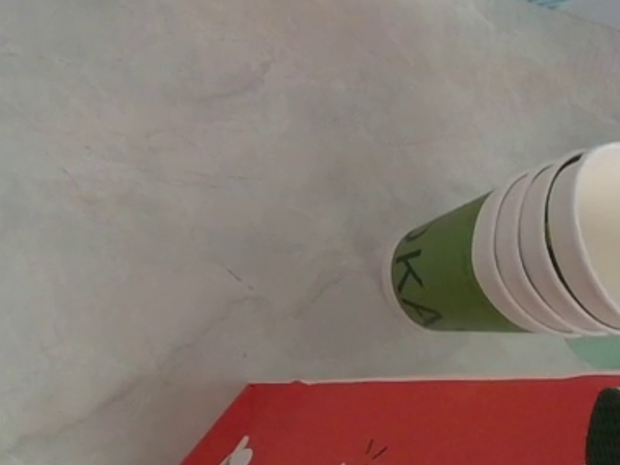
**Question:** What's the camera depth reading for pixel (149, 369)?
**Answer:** 329 millimeters.

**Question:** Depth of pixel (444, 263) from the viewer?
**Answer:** 350 millimeters.

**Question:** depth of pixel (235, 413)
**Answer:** 328 millimeters.

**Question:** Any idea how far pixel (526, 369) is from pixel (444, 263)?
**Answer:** 154 millimeters.

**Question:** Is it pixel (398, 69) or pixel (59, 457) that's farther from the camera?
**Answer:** Pixel (398, 69).

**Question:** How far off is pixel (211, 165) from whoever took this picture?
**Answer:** 370 millimeters.

